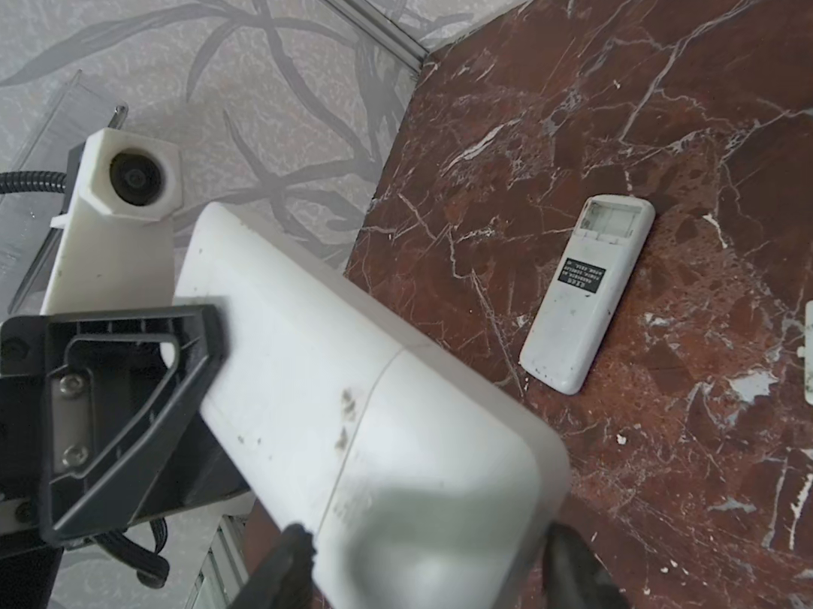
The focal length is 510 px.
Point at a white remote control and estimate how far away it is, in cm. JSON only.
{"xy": [602, 251], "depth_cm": 35.2}
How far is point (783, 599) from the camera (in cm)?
21.9
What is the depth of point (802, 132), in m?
0.29
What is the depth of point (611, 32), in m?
0.46
